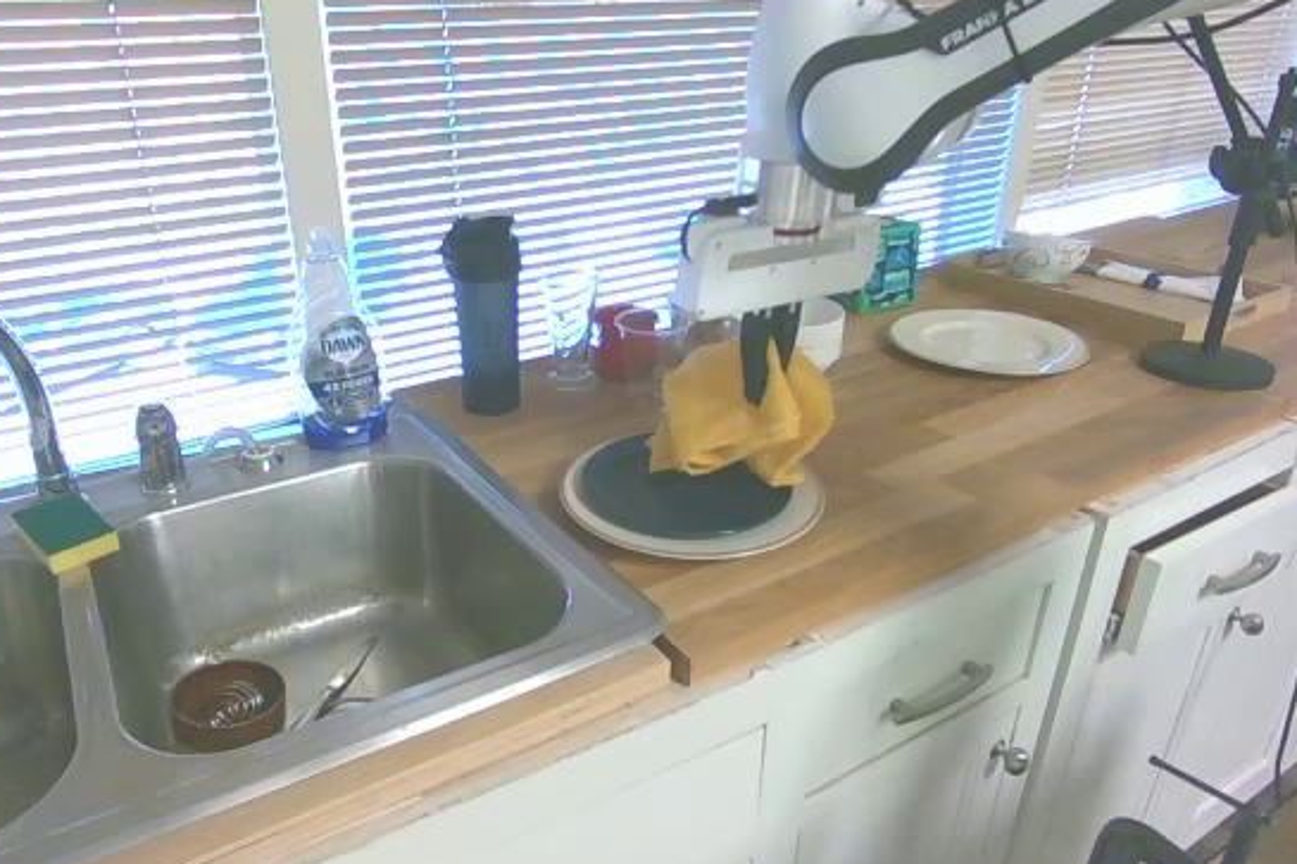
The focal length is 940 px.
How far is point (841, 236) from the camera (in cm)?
81.9
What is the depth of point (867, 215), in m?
0.81
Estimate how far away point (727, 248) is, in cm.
76.1
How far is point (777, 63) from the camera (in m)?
0.71
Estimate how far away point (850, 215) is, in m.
0.80
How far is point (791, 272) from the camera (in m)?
0.81
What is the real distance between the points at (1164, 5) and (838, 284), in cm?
33.8
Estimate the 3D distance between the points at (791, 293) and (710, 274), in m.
0.10
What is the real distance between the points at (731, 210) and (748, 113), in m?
0.08
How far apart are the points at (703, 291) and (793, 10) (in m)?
0.22
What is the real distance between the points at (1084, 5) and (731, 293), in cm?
31.6
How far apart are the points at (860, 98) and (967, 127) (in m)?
0.13
